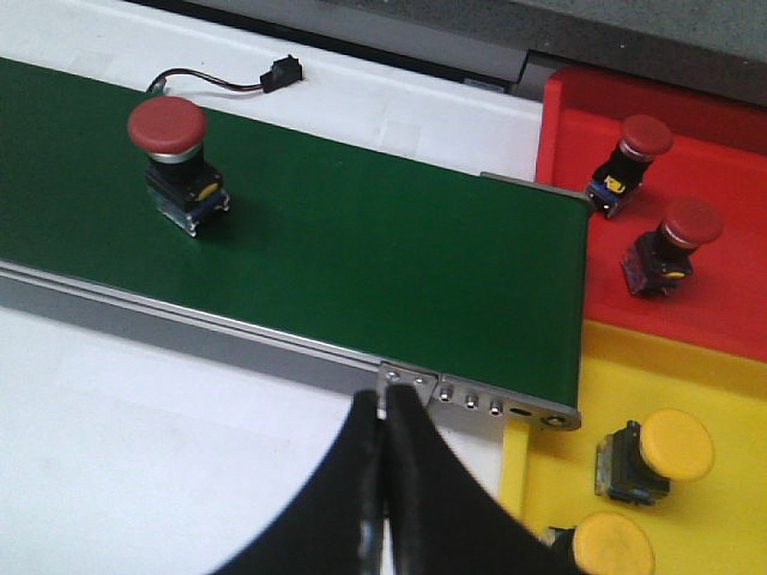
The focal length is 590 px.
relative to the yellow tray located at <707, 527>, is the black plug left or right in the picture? left
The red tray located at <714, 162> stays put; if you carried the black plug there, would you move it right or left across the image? right
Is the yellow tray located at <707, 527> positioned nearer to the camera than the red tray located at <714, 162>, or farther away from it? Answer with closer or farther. closer
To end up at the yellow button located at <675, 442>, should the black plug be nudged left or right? right
